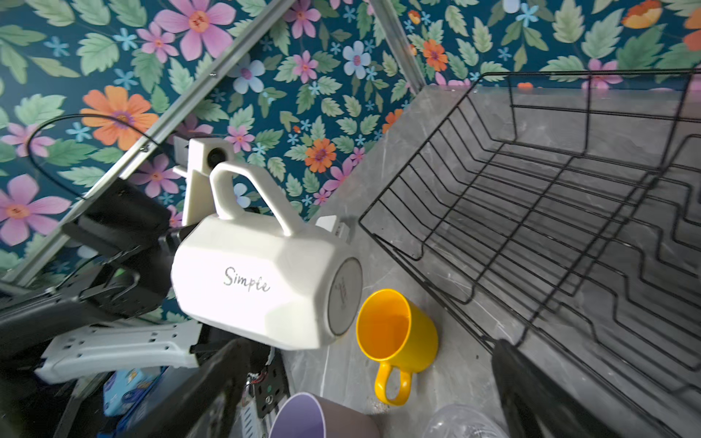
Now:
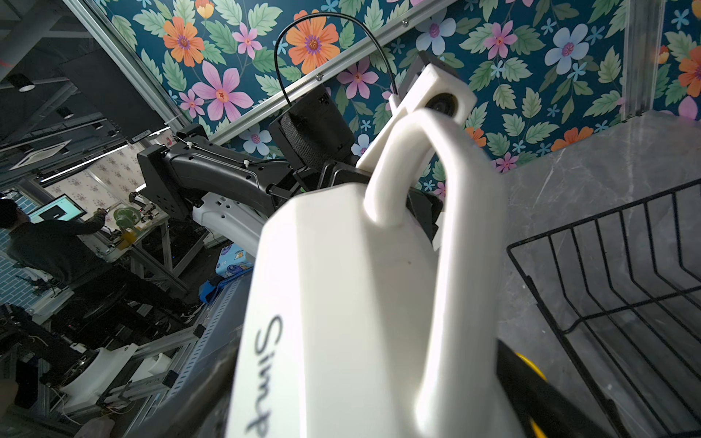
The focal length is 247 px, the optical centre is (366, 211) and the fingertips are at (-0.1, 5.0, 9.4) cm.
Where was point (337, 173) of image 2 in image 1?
[179, 233]
